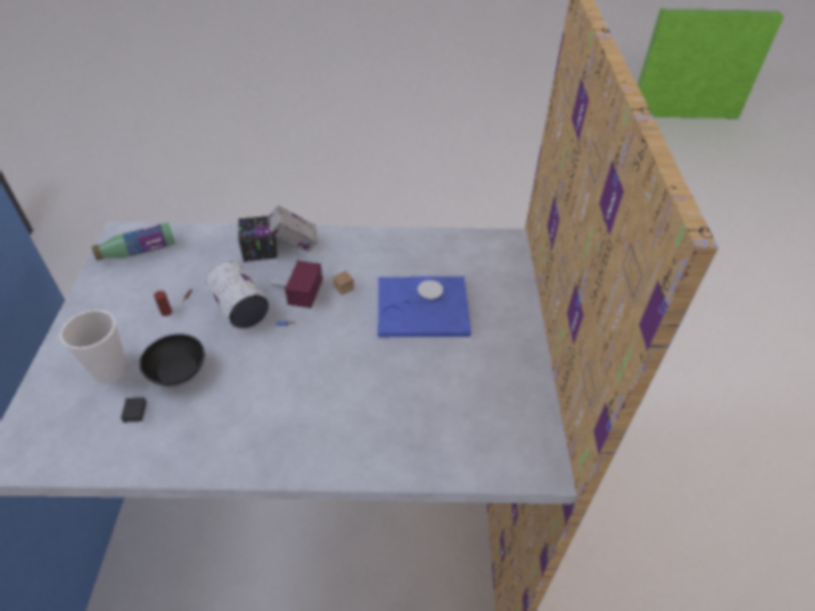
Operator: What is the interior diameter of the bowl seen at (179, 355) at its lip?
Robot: roughly 97 mm
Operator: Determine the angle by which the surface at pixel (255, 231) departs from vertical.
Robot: roughly 89°
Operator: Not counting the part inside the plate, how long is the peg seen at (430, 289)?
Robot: roughly 14 mm
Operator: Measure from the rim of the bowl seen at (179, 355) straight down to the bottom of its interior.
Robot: roughly 30 mm
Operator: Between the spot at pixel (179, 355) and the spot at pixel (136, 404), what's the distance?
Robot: roughly 111 mm
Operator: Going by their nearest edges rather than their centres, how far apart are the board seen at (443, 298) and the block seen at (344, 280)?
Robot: roughly 44 mm
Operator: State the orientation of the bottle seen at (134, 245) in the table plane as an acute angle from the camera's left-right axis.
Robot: roughly 25°
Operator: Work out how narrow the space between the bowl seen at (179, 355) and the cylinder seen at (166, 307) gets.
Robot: roughly 82 mm
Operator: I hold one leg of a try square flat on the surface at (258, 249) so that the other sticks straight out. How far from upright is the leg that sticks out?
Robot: roughly 90°
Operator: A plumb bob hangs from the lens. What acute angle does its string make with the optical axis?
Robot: roughly 43°
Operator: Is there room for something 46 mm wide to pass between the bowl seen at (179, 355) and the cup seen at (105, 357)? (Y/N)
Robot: N
